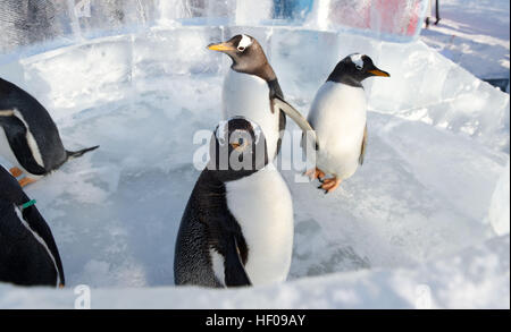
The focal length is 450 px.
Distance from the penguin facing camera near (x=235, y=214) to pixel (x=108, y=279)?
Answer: Best guess: 59.0cm.
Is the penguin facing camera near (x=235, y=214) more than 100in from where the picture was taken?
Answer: No
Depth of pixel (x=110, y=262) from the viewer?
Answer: The camera is 171.9cm from pixel (x=110, y=262).
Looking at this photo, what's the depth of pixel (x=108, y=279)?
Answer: Estimated at 164.4cm.
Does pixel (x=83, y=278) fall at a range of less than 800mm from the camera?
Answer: No
